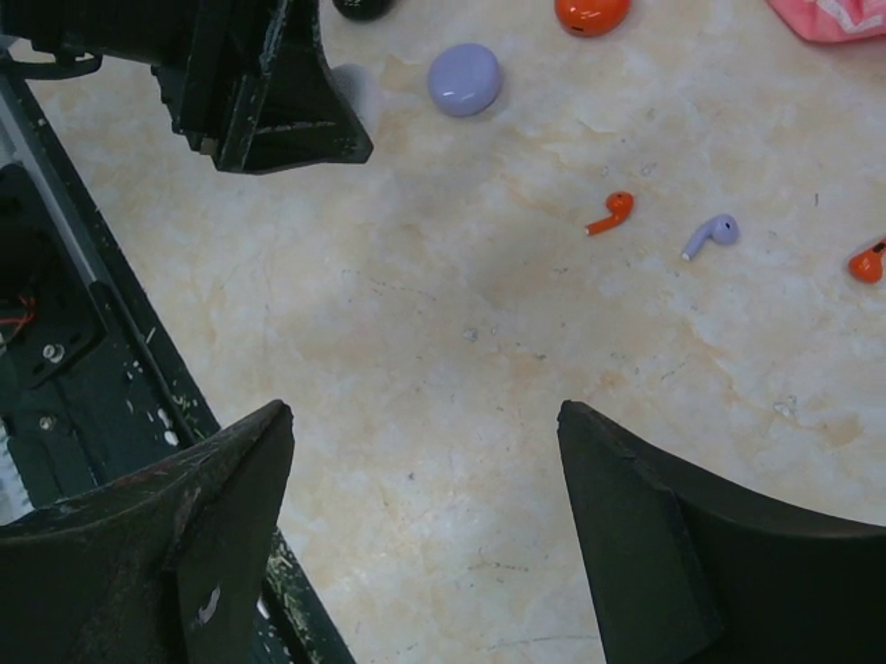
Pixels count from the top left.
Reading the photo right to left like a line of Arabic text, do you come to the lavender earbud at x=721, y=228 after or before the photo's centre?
Before
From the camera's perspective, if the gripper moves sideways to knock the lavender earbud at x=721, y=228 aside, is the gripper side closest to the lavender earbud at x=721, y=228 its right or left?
Right
